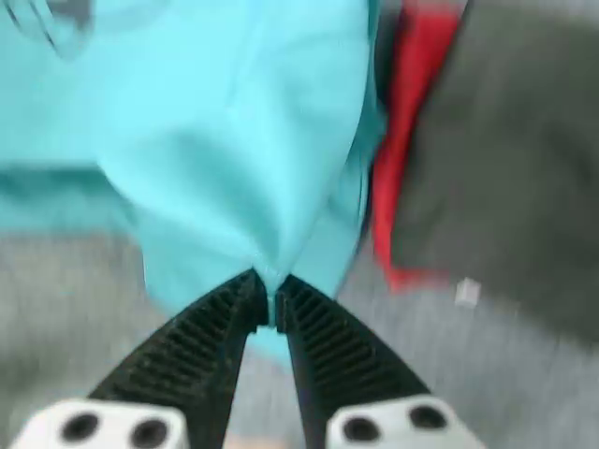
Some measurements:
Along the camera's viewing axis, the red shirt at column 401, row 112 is 8 in out.
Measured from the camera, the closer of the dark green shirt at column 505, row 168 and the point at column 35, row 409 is the dark green shirt at column 505, row 168.
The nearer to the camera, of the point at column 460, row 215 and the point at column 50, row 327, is the point at column 460, row 215.
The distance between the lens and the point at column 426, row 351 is 10 in.
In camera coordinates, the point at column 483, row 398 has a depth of 11 in.
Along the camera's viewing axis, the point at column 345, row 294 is 10 in out.
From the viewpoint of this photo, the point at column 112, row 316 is 10 in away.
